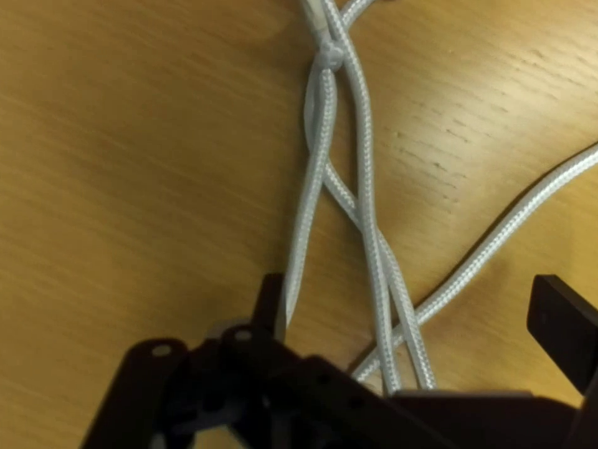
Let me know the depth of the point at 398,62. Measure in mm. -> 176
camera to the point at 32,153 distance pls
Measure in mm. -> 186
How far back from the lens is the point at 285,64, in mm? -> 178
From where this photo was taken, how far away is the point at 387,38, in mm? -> 176
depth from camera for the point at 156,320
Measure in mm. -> 188
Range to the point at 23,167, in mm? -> 186
